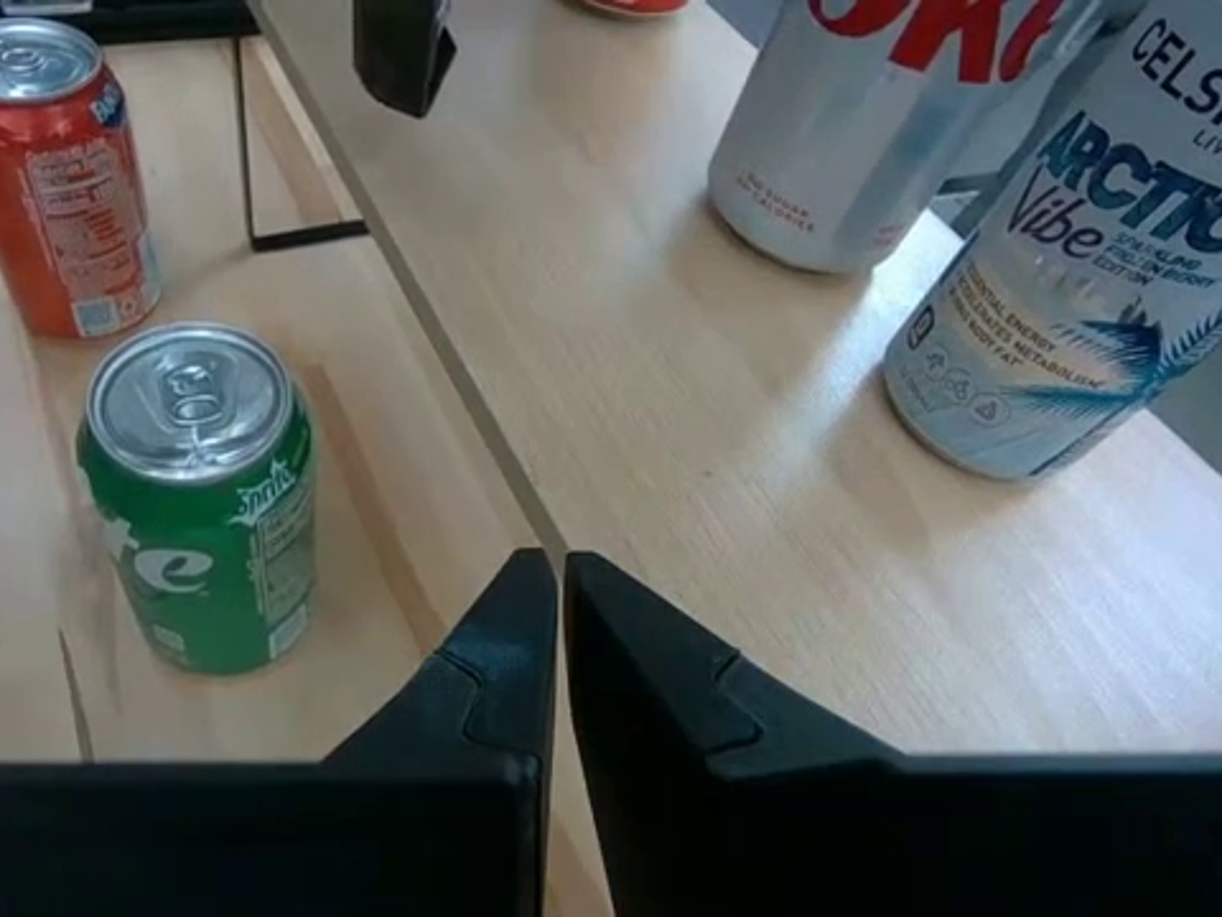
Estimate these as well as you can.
How far does the camera sit from the green Sprite can located at (197, 497)?
Options: 210 mm | 123 mm | 72 mm
210 mm
From this vantage point, how far off is the orange-red can located at (49, 177)?
Options: 304 mm | 139 mm | 205 mm
304 mm
Before the grasp: does the green Sprite can located at (197, 497) fit within a 90 mm grip aperture?
Options: Yes | No
Yes
In the actual world, the orange-red can located at (49, 177) is how far from the green Sprite can located at (197, 497)?
Options: 171 mm | 248 mm | 360 mm
171 mm
